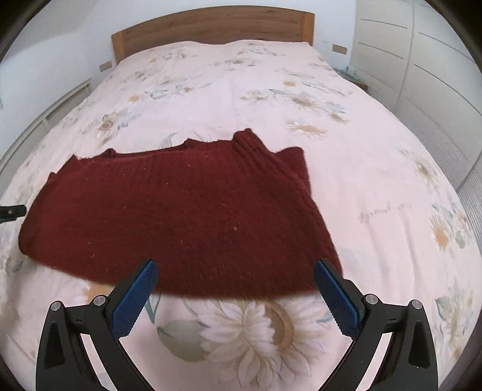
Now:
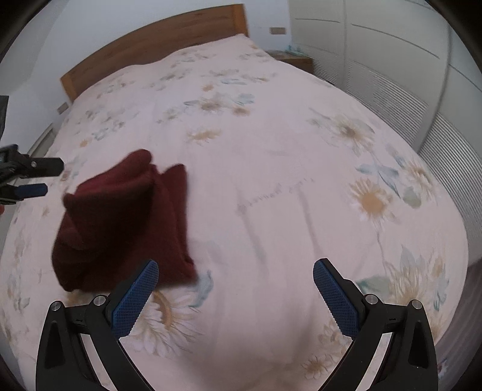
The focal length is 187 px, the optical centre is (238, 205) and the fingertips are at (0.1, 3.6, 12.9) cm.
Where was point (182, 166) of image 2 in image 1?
[302, 152]
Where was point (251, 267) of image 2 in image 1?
[378, 279]
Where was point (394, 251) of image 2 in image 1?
[451, 280]
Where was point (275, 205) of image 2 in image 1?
[387, 221]
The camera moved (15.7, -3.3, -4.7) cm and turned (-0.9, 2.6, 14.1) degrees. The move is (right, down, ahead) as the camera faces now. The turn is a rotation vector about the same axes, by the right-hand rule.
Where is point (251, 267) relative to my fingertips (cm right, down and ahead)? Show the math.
In image 1: (378, 279)
Lens distortion: too large to triangulate
Depth ≈ 21.7 cm
Right of the camera ≈ 1.6 cm
Down from the camera ≈ 7.5 cm
From the fingertips = (right, down, depth) - fingertips = (1.6, 7.5, 21.7) - (0.1, 3.6, 12.9) = (1.5, 3.9, 8.8) cm
Between the fingers? no
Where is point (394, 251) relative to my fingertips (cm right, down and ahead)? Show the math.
In image 1: (451, 280)
Lens distortion: too large to triangulate
Depth ≈ 19.1 cm
Right of the camera ≈ 22.5 cm
Down from the camera ≈ 6.6 cm
From the fingertips = (right, down, depth) - fingertips = (22.5, 6.6, 19.1) - (0.1, 3.6, 12.9) = (22.4, 3.0, 6.2) cm
Between the fingers? no
